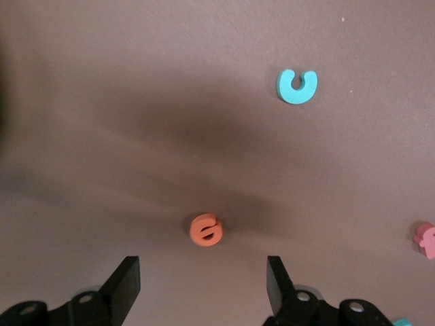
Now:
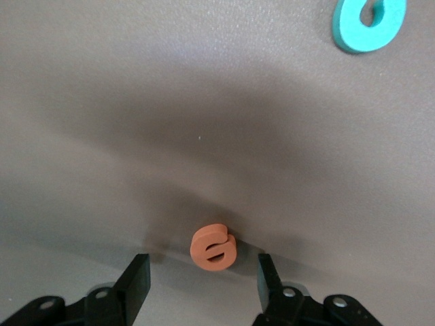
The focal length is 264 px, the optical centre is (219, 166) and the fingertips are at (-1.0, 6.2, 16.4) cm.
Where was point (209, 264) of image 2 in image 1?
[204, 241]
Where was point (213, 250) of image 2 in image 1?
[205, 231]
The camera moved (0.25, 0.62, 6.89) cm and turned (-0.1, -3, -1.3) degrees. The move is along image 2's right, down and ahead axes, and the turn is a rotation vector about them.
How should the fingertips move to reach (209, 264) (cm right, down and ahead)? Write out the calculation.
Match in image 1: (204, 241)
Lens distortion: small
With the camera's turn undone = (204, 241) rotated by (0.1, 3, 1.3) degrees = (216, 240)
Parallax in y = 240 - 264 = -24 px
Pixels from centre = 240 - 166 = 74 px
Depth = (focal length × move down - pixels from centre × move ahead) / parallax = (264 × 0.62 - 74 × 6.89) / (-24) = (163.68 - 509.86) / (-24) = -346.18 / (-24) = 14.4 cm
Right of the camera = (x - centre x) × depth / focal length = (209 - 219) × 14.4 / 264 = -0.5 cm
Down from the camera = (y - centre y) × depth / focal length = (264 - 166) × 14.4 / 264 = 5.3 cm
From the fingertips = (right, down, depth) - fingertips = (-0.5, 5.3, 14.4) - (-1.0, 6.2, 16.4) = (0.5, -0.9, -2.0) cm
If I closed now, would that point be between the fingertips? yes
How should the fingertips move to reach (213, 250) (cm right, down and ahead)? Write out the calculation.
Match in image 1: (205, 231)
Lens distortion: small
With the camera's turn undone = (205, 231) rotated by (0.1, 3, 1.3) degrees = (217, 230)
Parallax in y = 230 - 250 = -20 px
Pixels from centre = 230 - 166 = 64 px
Depth = (focal length × move down - pixels from centre × move ahead) / parallax = (264 × 0.62 - 64 × 6.89) / (-20) = (163.68 - 440.96) / (-20) = -277.28 / (-20) = 13.9 cm
Right of the camera = (x - centre x) × depth / focal length = (213 - 219) × 13.9 / 264 = -0.3 cm
Down from the camera = (y - centre y) × depth / focal length = (250 - 166) × 13.9 / 264 = 4.4 cm
From the fingertips = (right, down, depth) - fingertips = (-0.3, 4.4, 13.9) - (-1.0, 6.2, 16.4) = (0.7, -1.8, -2.5) cm
If I closed now, would that point be between the fingertips? no
